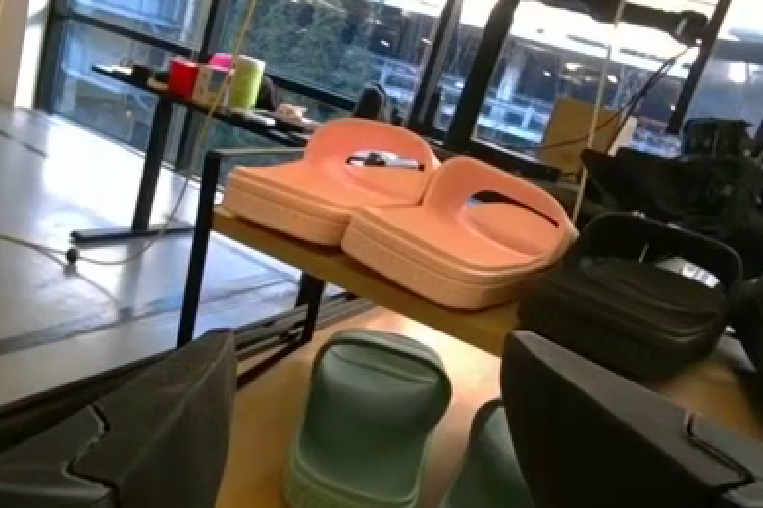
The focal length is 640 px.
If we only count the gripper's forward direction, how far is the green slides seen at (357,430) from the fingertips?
9.8 in.
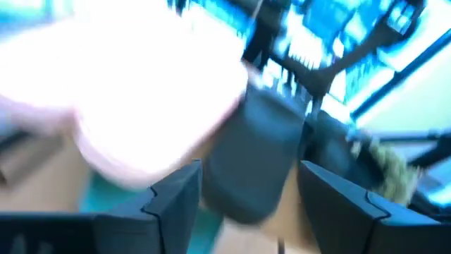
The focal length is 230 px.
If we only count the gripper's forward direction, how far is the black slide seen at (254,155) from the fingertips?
2.8 in.
